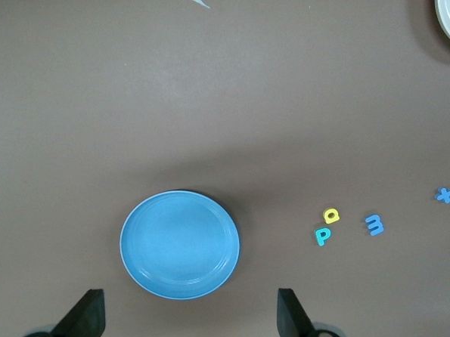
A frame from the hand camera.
Estimate the left/right move needed to align the gripper with the blue plate at (x=180, y=244). Use inches.
1.6 in left

if the hand moves 20 in straight ahead, does it still fall short of the blue plate at (x=180, y=244)
(Y/N)
N

